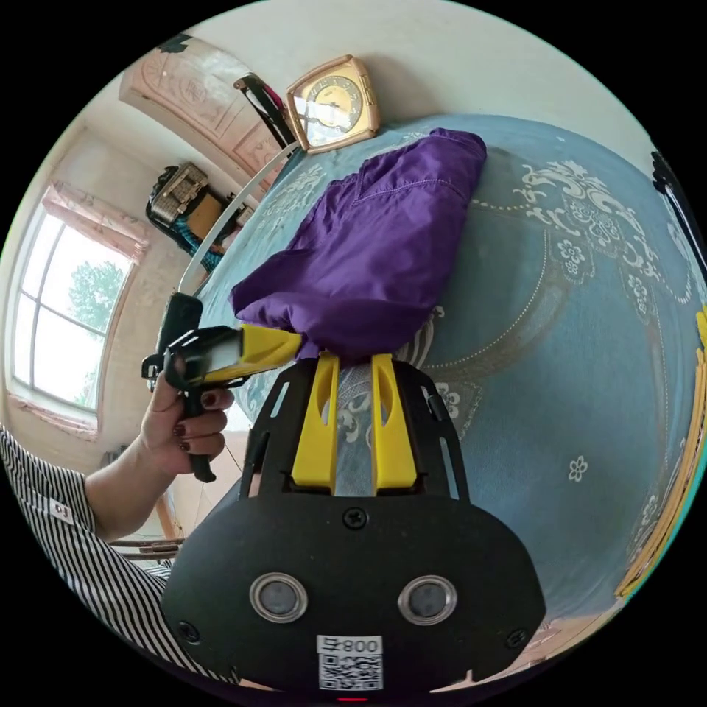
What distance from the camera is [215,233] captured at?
2.267 feet

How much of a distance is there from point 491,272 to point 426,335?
12.9cm

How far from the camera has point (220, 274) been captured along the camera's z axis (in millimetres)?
700

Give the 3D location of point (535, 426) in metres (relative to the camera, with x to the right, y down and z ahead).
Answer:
(0.188, 0.070, 0.165)

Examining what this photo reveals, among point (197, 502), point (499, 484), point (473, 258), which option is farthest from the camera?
point (197, 502)

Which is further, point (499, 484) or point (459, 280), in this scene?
point (459, 280)

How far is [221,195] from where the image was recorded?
5.326ft

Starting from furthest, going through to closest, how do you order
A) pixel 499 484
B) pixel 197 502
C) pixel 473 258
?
pixel 197 502 > pixel 473 258 > pixel 499 484

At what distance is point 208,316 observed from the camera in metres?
0.62

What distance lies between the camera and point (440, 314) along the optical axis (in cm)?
25.5

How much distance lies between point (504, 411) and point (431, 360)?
104 millimetres

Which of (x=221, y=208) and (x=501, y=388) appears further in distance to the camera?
(x=221, y=208)

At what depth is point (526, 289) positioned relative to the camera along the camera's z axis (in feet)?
0.67

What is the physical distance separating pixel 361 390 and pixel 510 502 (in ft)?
0.74

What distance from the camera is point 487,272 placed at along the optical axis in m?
0.24

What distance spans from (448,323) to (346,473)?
0.750ft

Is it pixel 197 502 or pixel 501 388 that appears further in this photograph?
pixel 197 502

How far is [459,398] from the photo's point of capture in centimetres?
21.6

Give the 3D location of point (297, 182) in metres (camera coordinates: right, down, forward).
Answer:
(-0.250, -0.738, 0.659)

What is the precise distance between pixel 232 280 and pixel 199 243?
2143 mm

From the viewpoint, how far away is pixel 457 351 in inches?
9.15

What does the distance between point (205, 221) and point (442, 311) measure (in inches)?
107.65

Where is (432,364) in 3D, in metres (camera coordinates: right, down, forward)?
(0.091, 0.006, 0.242)
